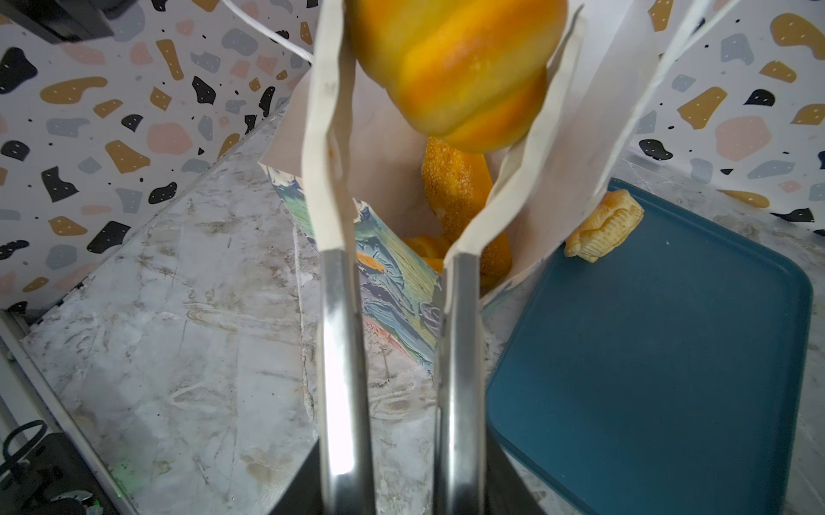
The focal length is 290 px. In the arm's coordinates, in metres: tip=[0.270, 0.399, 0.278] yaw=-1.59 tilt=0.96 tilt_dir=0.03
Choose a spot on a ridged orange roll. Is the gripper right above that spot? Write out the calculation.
Ridged orange roll: at (450, 66)
Going straight down, the gripper lands at: (420, 419)
Error right in the picture: about 0.017 m
Error up in the picture: about 0.076 m
Picture right, in the arm's axes = (cos(yaw), sin(yaw)) = (cos(-1.59), sin(-1.59)) = (-0.019, -1.000)
Picture up, in the arm's axes = (-sin(yaw), cos(yaw)) = (1.000, -0.019)
Move = error right * picture right + error up * picture up = 0.017 * (-0.019, -1.000) + 0.076 * (1.000, -0.019) = (0.076, -0.018) m
Target = tip + move = (0.270, 0.399) + (0.076, -0.018) = (0.346, 0.381) m
Length of the move = sqrt(0.076^2 + (-0.018)^2) = 0.078 m
Lined up (within 0.02 m)? 0.078 >= 0.02, so no
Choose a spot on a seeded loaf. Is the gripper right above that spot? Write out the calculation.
Seeded loaf: at (450, 187)
Going straight down, the gripper lands at: (420, 419)
Error right in the picture: about 0.037 m
Error up in the picture: about 0.178 m
Picture right, in the arm's axes = (cos(yaw), sin(yaw)) = (cos(-1.59), sin(-1.59)) = (-0.019, -1.000)
Picture up, in the arm's axes = (-sin(yaw), cos(yaw)) = (1.000, -0.019)
Move = error right * picture right + error up * picture up = 0.037 * (-0.019, -1.000) + 0.178 * (1.000, -0.019) = (0.177, -0.040) m
Target = tip + move = (0.270, 0.399) + (0.177, -0.040) = (0.447, 0.359) m
Length of the move = sqrt(0.177^2 + (-0.040)^2) = 0.181 m
Lined up (within 0.02 m)? 0.181 >= 0.02, so no
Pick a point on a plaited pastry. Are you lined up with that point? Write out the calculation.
Plaited pastry: at (605, 230)
Going straight down, the gripper lands at: (420, 419)
Error right in the picture: about 0.211 m
Error up in the picture: about 0.170 m
Picture right, in the arm's axes = (cos(yaw), sin(yaw)) = (cos(-1.59), sin(-1.59)) = (-0.019, -1.000)
Picture up, in the arm's axes = (-sin(yaw), cos(yaw)) = (1.000, -0.019)
Move = error right * picture right + error up * picture up = 0.211 * (-0.019, -1.000) + 0.170 * (1.000, -0.019) = (0.166, -0.214) m
Target = tip + move = (0.270, 0.399) + (0.166, -0.214) = (0.436, 0.185) m
Length of the move = sqrt(0.166^2 + (-0.214)^2) = 0.271 m
Lined up (within 0.02 m)? 0.271 >= 0.02, so no
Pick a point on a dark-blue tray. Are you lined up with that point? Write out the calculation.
Dark-blue tray: at (647, 357)
Going straight down, the gripper lands at: (420, 419)
Error right in the picture: about 0.260 m
Error up in the picture: about 0.056 m
Picture right, in the arm's axes = (cos(yaw), sin(yaw)) = (cos(-1.59), sin(-1.59)) = (-0.019, -1.000)
Picture up, in the arm's axes = (-sin(yaw), cos(yaw)) = (1.000, -0.019)
Move = error right * picture right + error up * picture up = 0.260 * (-0.019, -1.000) + 0.056 * (1.000, -0.019) = (0.051, -0.261) m
Target = tip + move = (0.270, 0.399) + (0.051, -0.261) = (0.321, 0.138) m
Length of the move = sqrt(0.051^2 + (-0.261)^2) = 0.266 m
Lined up (within 0.02 m)? 0.266 >= 0.02, so no
